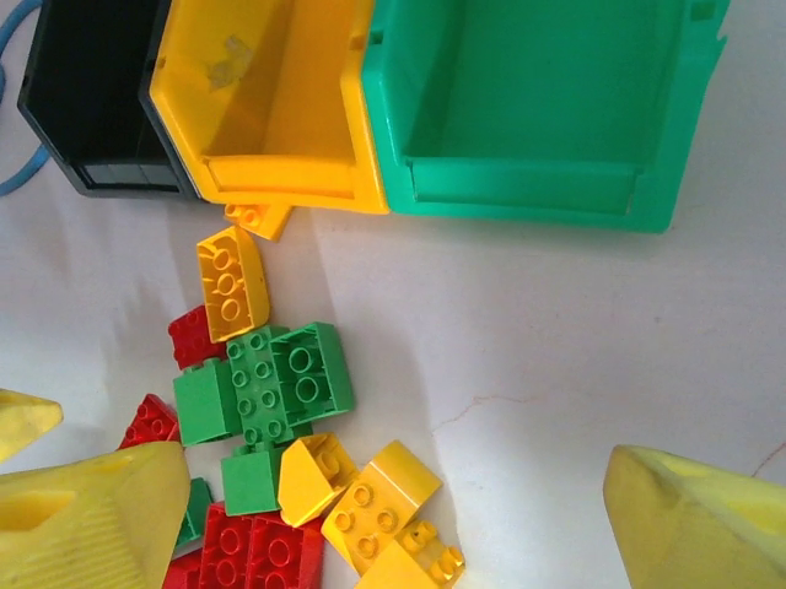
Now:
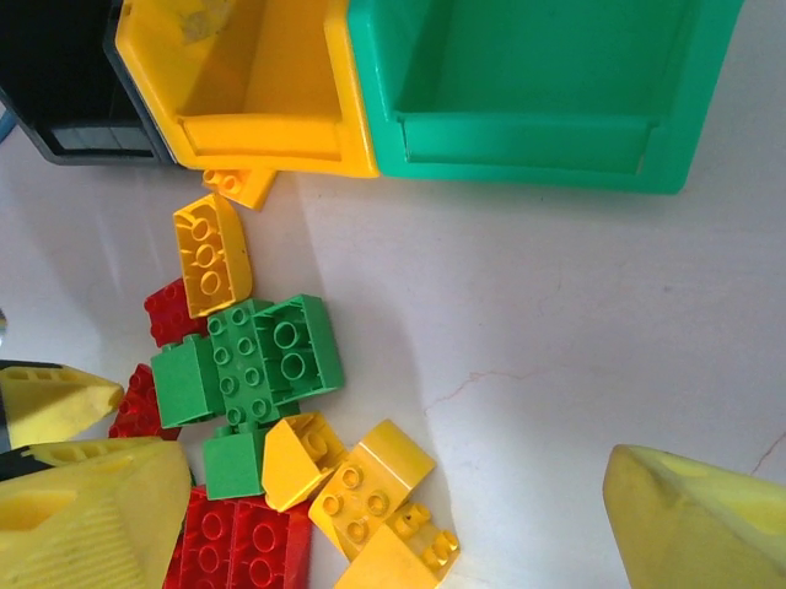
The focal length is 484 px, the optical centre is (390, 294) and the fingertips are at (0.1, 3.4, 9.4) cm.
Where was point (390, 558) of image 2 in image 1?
[399, 573]
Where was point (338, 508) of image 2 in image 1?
[349, 524]
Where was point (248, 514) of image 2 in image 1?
[264, 530]
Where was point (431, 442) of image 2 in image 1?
[438, 462]
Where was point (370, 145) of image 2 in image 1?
[381, 185]
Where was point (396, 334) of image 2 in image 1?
[404, 360]
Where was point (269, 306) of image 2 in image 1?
[285, 332]
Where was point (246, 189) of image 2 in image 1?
[264, 222]
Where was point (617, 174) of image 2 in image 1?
[608, 215]
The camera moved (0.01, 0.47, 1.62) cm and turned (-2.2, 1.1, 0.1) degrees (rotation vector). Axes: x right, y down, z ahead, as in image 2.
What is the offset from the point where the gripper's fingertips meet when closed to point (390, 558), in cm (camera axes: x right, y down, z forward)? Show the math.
In image 1: (399, 573)
Lens distortion: small
Without the rotation = (399, 573) rotated by (2.2, -1.1, -0.1) degrees = (390, 549)
Parallax in y = 549 - 558 = -9 px, too small to triangulate
Depth by eye ~ 19.4 cm
Right of the camera = (x - centre x) * depth / focal length = (390 - 390) * 19.4 / 484 = 0.0 cm
Down from the camera = (y - centre y) * depth / focal length = (558 - 294) * 19.4 / 484 = 10.6 cm
From the fingertips = (right, down, depth) - fingertips = (0.0, 10.6, 19.4) - (0.1, 3.4, 9.4) = (-0.1, 7.2, 10.0) cm
Is that point where the fingertips would close? no
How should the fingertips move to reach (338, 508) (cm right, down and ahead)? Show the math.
In image 1: (349, 524)
Lens distortion: small
Without the rotation = (349, 524) rotated by (2.2, -1.1, -0.1) degrees = (341, 502)
Parallax in y = 502 - 508 = -6 px, too small to triangulate
Depth by eye ~ 21.4 cm
Right of the camera = (x - centre x) * depth / focal length = (338 - 390) * 21.4 / 484 = -2.3 cm
Down from the camera = (y - centre y) * depth / focal length = (508 - 294) * 21.4 / 484 = 9.5 cm
From the fingertips = (right, down, depth) - fingertips = (-2.3, 9.5, 21.4) - (0.1, 3.4, 9.4) = (-2.4, 6.1, 12.0) cm
Is that point where the fingertips would close? no
